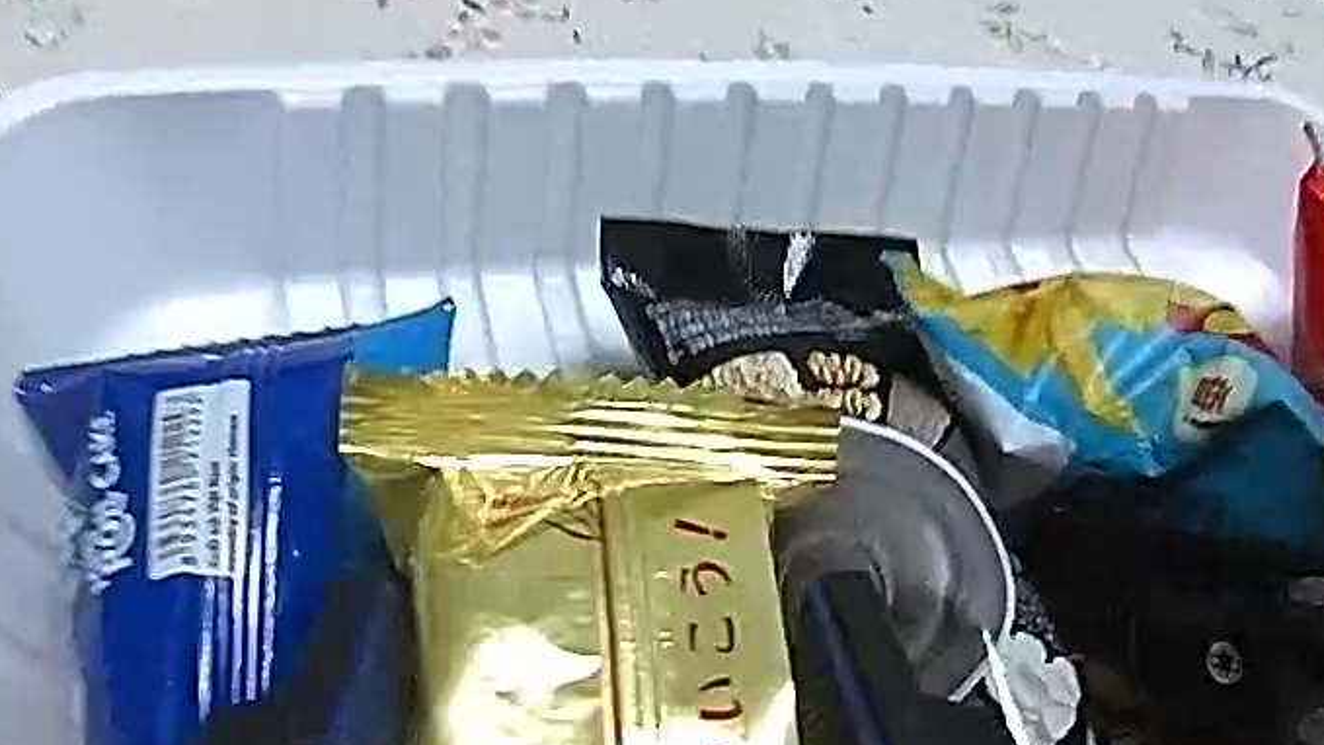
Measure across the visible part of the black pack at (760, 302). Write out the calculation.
True size ≈ 4.4 cm
Edge pixels: (602, 262), (920, 343)
Size in pixels = sqrt((920 - 602)^2 + (343 - 262)^2) = 328 px
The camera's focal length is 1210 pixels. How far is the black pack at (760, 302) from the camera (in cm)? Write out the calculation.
Depth = focal length * true size / size in pixels = 1210 * 4.4 / 328 = 16.2 cm
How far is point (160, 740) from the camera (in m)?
0.11
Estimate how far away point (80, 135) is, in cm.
16.4
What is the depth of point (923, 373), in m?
0.15
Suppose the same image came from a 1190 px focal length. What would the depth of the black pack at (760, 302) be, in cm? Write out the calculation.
Depth = focal length * true size / size in pixels = 1190 * 4.4 / 328 = 16.0 cm
